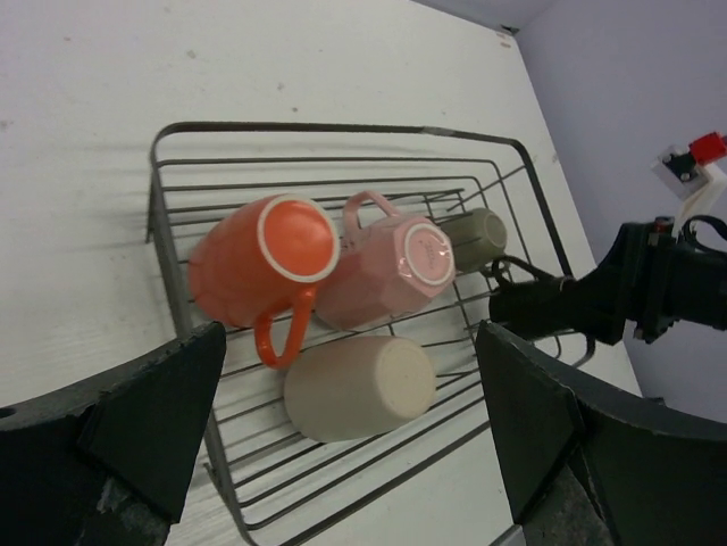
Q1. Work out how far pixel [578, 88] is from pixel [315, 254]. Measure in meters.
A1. 0.744 meters

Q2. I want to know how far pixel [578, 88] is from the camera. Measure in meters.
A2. 0.800 meters

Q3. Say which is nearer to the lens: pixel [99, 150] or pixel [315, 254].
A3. Pixel [315, 254]

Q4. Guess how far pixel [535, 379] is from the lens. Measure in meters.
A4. 0.093 meters

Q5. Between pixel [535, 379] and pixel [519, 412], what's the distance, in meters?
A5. 0.014 meters

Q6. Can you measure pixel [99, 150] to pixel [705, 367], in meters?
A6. 0.878 meters

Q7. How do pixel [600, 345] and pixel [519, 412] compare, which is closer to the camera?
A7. Pixel [519, 412]

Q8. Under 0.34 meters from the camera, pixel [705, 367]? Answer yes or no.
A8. No

